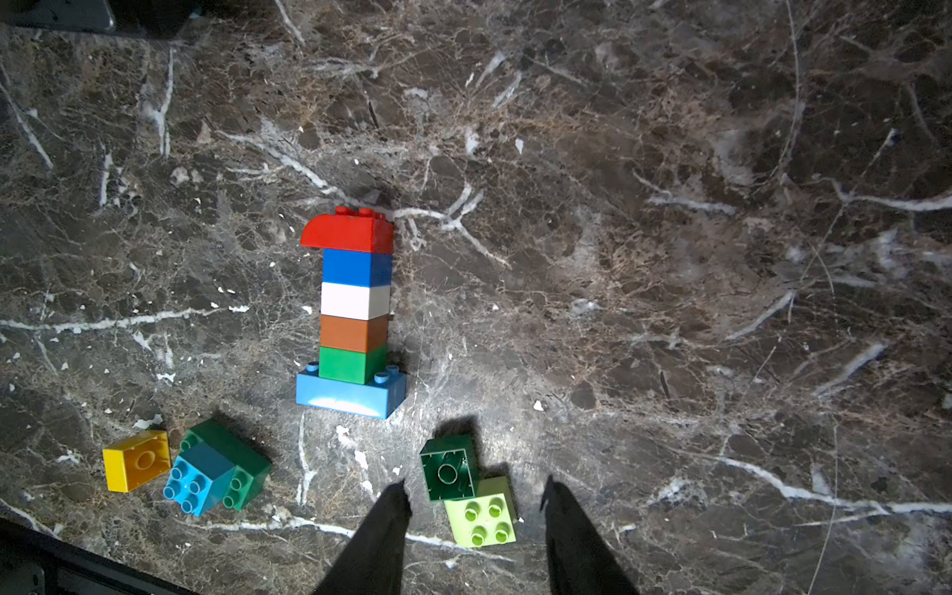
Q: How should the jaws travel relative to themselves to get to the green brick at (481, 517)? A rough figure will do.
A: Approximately 0.01 meters to the right, 0.13 meters down and 0.08 meters forward.
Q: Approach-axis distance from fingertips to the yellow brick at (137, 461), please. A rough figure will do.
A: Still 0.12 meters.
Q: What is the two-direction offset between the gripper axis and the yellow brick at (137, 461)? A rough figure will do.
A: In the gripper's frame, pointing the fingers straight at the yellow brick at (137, 461) calls for a shift of 0.27 meters to the left and 0.13 meters down.
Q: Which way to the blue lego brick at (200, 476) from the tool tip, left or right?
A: Left, that's it.
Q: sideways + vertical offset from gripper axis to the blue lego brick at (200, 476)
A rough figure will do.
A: The in-plane displacement from the gripper axis to the blue lego brick at (200, 476) amounts to 0.19 meters to the left and 0.12 meters down.
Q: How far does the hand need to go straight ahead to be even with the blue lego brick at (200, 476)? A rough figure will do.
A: 0.10 meters or so.
